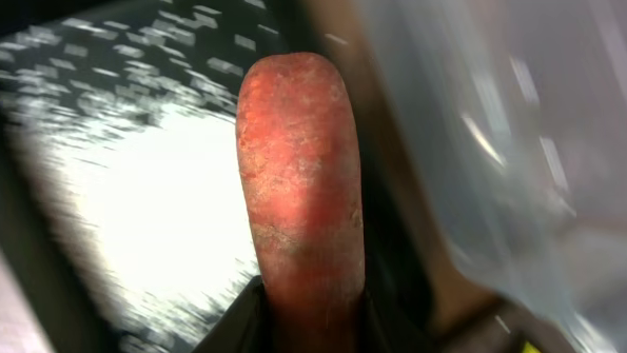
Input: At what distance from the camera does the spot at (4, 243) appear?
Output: Estimated at 188 mm.
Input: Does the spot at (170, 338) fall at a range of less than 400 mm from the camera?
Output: yes
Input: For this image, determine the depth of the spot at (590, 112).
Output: It's about 283 mm away.
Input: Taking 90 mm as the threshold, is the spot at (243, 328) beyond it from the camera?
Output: no
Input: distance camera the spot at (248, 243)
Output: Approximately 218 mm.
